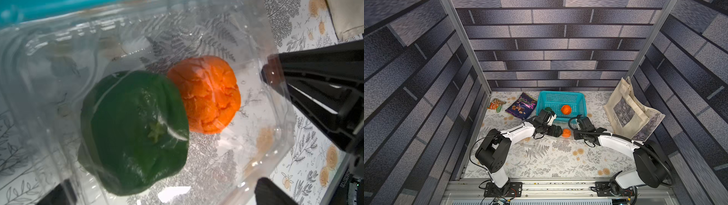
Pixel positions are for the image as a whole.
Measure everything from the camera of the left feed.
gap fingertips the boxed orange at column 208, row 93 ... 6.8cm
